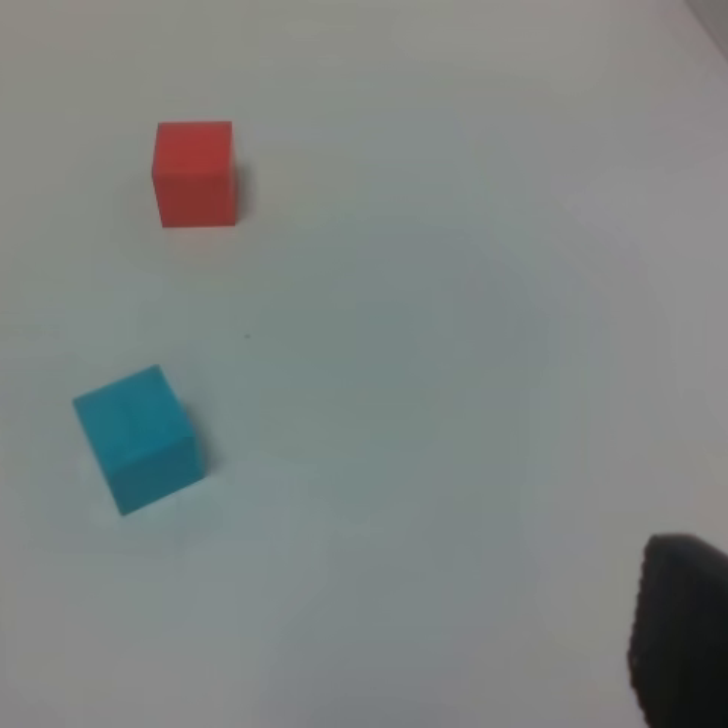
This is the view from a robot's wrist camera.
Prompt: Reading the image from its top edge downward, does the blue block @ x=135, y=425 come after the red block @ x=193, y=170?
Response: yes

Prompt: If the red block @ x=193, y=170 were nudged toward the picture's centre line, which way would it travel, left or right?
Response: right

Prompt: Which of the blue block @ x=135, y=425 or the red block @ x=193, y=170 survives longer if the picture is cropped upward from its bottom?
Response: the red block

